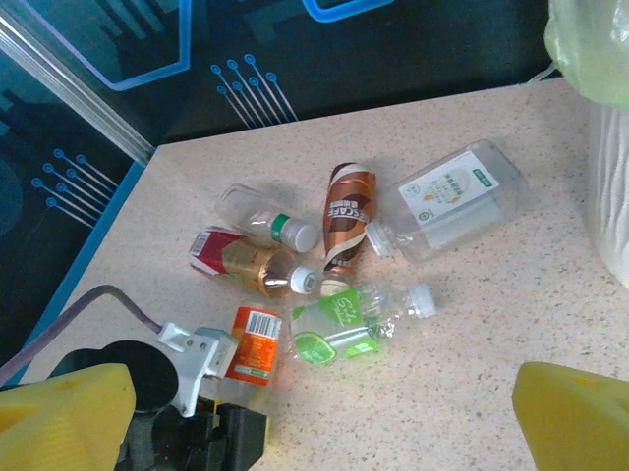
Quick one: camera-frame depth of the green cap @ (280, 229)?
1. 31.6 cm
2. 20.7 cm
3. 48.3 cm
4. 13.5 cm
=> 3
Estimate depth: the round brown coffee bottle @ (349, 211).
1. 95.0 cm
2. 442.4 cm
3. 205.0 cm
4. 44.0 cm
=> 4
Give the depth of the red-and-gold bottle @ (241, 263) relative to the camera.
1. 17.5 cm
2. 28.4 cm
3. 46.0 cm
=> 3
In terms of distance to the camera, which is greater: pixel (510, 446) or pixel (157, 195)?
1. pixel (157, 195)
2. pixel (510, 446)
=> 1
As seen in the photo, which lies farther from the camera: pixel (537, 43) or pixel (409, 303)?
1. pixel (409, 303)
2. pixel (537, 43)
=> 2
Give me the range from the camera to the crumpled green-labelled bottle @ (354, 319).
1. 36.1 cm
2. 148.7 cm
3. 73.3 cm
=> 1
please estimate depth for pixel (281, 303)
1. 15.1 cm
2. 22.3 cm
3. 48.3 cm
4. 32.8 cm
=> 3
